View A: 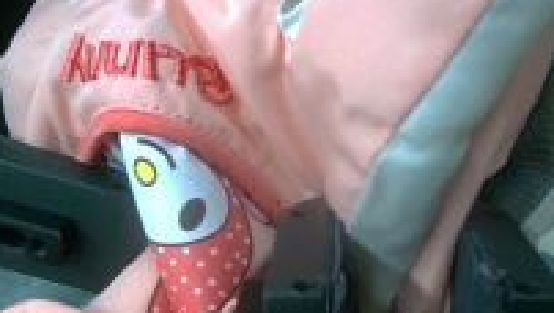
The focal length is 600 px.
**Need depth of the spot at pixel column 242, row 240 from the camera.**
~3.6 inches

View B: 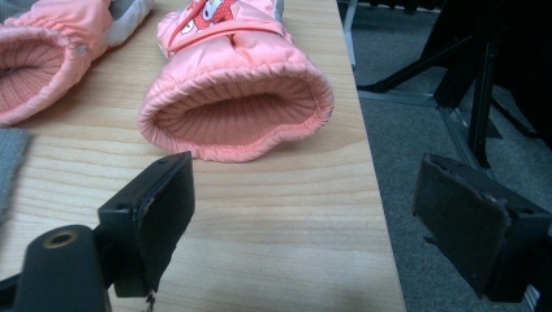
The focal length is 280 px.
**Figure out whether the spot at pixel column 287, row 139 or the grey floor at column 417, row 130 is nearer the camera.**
the spot at pixel column 287, row 139

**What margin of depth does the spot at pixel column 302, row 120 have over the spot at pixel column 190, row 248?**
~0.9 inches

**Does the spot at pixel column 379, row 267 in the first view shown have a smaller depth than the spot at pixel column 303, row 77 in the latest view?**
yes

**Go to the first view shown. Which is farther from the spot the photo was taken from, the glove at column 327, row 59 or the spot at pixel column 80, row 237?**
the spot at pixel column 80, row 237

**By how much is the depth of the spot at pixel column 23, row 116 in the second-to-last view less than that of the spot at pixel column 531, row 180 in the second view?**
33.7 inches

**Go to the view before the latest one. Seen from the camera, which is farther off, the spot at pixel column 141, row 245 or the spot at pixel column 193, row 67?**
the spot at pixel column 141, row 245

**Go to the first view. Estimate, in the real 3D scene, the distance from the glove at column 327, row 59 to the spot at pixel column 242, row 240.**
~1.2 inches

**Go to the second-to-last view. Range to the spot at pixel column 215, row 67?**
~3.7 inches

